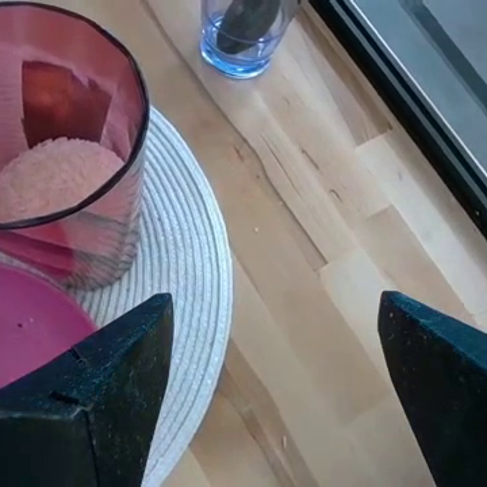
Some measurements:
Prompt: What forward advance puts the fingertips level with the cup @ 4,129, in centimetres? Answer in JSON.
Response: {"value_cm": 11.8}

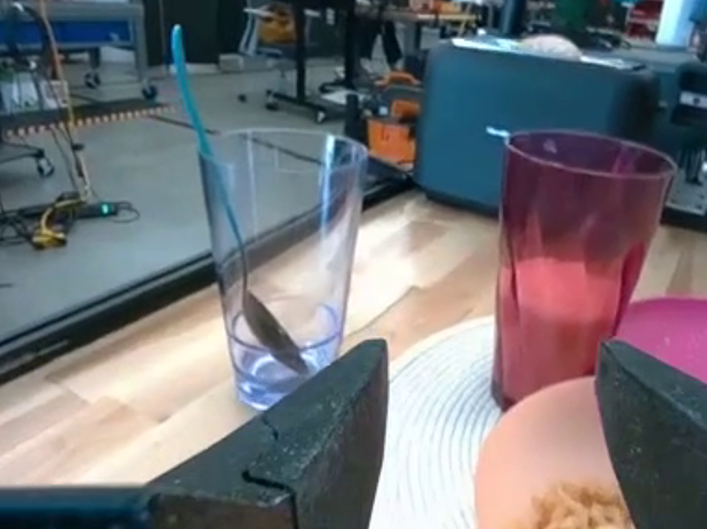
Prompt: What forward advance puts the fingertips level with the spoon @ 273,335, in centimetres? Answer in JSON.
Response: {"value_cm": 19.3}

